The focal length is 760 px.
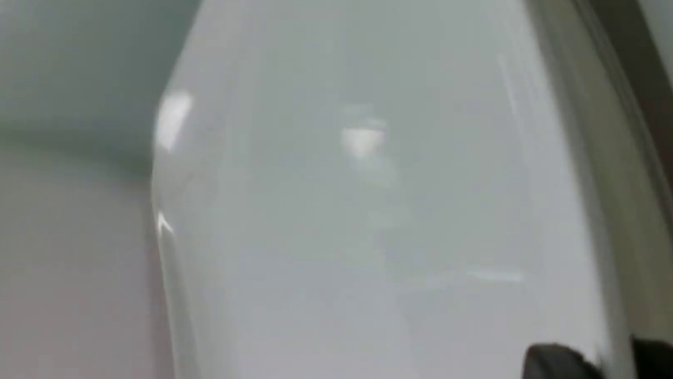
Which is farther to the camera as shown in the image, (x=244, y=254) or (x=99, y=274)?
(x=99, y=274)

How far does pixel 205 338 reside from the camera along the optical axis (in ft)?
1.340

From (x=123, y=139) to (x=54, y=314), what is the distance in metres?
0.111

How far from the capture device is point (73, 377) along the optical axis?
0.419 metres

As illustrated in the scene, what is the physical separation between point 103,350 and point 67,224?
7.9 centimetres

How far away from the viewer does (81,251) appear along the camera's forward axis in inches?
17.73

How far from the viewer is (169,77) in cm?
41.3

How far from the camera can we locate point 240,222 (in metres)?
0.386

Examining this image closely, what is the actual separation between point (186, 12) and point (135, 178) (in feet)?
0.466

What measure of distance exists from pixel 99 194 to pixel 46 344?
0.098 meters

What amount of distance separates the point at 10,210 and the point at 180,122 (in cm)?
11.4

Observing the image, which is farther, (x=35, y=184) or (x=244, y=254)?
(x=35, y=184)

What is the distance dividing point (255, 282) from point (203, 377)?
0.233 ft

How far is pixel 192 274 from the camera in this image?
0.427 metres

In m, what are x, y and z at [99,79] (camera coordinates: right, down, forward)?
(-0.130, -0.060, 0.414)

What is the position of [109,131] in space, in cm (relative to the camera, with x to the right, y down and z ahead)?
(-13.6, -3.5, 45.3)

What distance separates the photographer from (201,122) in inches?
16.03

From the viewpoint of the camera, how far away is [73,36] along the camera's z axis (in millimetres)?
385

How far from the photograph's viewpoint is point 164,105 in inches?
17.01

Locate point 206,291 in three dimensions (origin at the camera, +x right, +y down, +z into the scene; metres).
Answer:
(-0.071, 0.056, 0.412)
